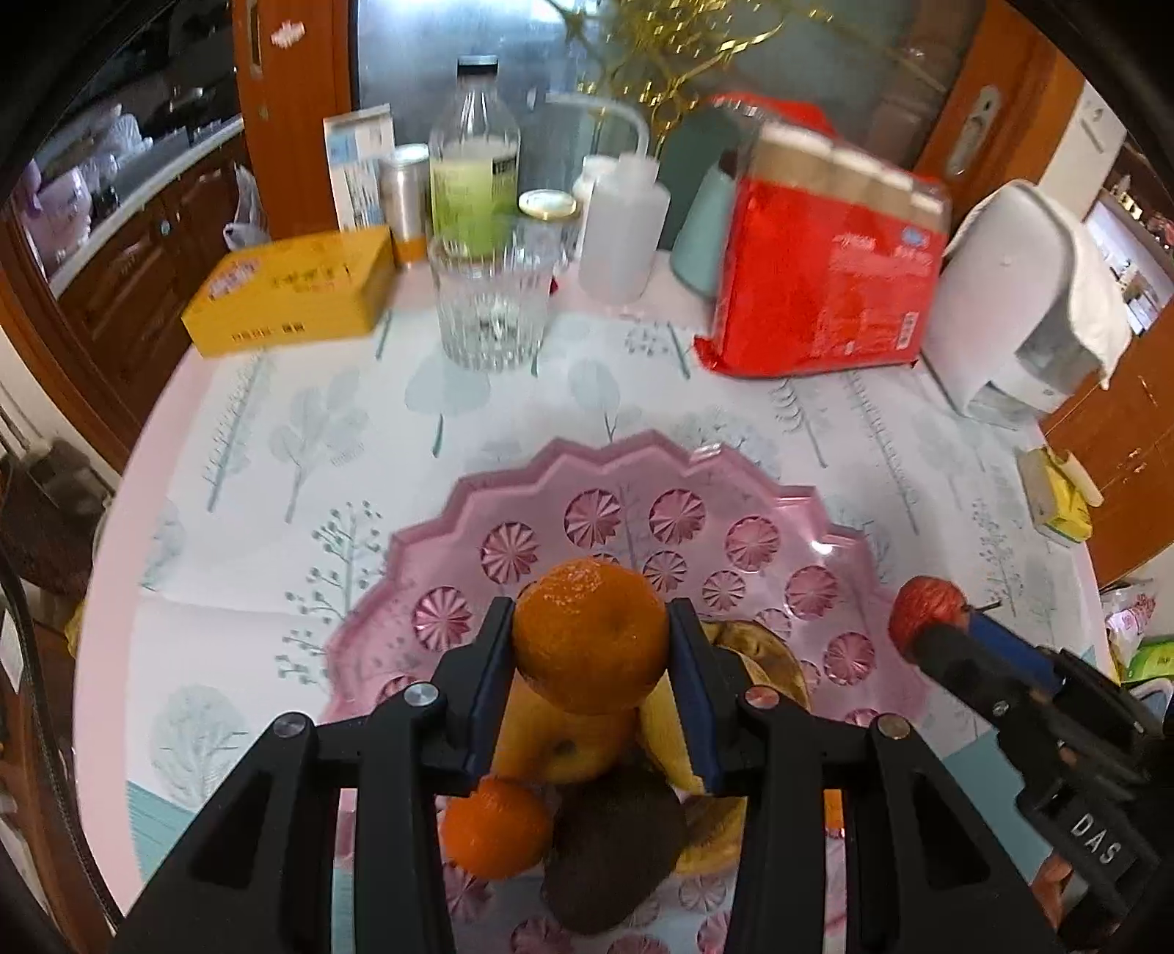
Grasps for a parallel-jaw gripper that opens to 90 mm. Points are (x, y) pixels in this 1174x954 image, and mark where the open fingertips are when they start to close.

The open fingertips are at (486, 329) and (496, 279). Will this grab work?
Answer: Yes

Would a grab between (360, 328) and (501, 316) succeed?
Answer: No

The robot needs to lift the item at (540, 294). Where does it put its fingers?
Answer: [[426, 302], [562, 295]]

